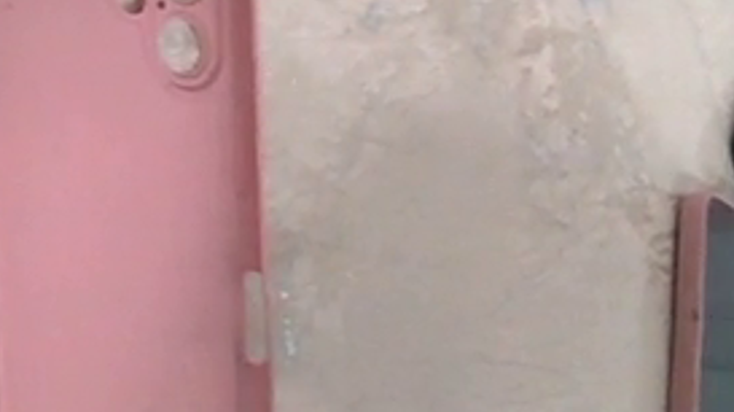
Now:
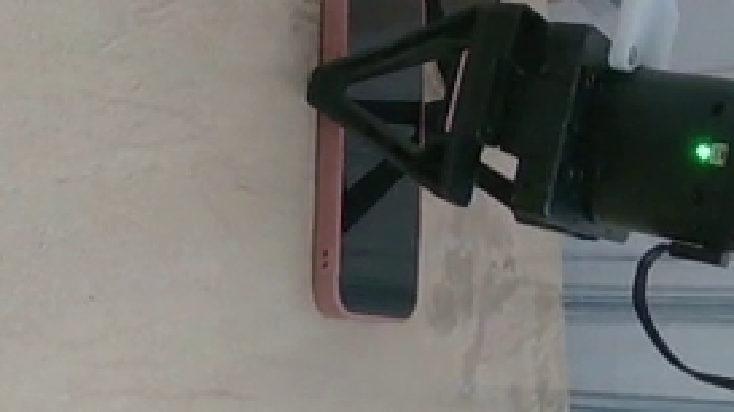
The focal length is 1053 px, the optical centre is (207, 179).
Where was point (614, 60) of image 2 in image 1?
out of view
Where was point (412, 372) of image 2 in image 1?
out of view
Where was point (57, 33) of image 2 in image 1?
[461, 305]
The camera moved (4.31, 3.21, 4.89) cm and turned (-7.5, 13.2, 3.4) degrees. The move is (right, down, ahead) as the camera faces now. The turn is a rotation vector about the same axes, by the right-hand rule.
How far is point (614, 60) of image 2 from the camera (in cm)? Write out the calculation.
In image 1: out of view, so can't triangulate
Depth by eye ~ 34.7 cm
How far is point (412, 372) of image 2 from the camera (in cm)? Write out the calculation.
In image 1: out of view, so can't triangulate
Depth by eye ~ 46.8 cm
